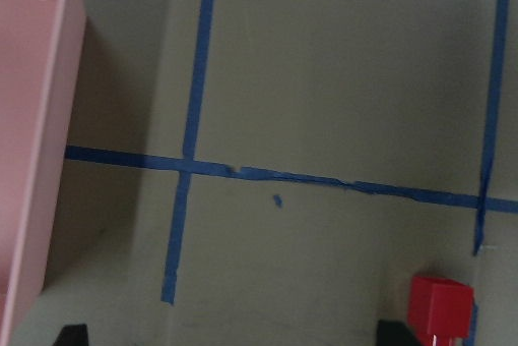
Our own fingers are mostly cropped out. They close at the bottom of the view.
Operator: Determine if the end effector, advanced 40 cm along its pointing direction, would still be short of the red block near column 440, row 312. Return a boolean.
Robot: false
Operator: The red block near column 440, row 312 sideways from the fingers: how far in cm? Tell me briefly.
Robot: Approximately 16.3 cm to the right.
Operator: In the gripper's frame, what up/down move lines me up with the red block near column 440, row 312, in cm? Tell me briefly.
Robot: It's 6.9 cm down.
